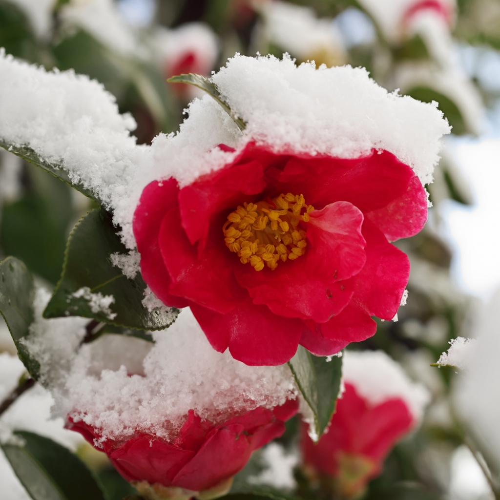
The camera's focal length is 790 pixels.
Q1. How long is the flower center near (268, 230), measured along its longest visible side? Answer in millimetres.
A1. 23mm or so.

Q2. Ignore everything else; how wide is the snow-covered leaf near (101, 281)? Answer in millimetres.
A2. Approximately 26mm.

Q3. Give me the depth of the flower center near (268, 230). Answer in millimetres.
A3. 203mm from the camera.

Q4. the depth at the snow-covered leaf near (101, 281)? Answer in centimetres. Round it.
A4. It's about 18cm away.

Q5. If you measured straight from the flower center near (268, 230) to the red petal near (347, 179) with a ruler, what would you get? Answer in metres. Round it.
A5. My estimate is 0.03m.

